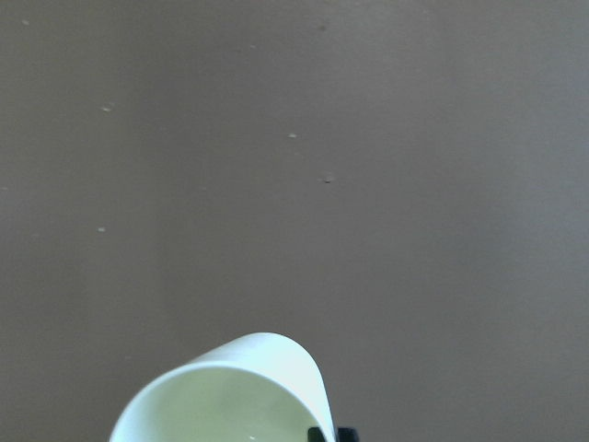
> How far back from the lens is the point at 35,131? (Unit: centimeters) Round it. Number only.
28
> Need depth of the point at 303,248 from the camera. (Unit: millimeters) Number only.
255
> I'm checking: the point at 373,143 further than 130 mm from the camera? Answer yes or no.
Yes.
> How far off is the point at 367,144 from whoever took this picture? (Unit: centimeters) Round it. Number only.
25
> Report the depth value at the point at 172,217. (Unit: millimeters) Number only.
264
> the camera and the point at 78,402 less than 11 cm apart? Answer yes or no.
No.
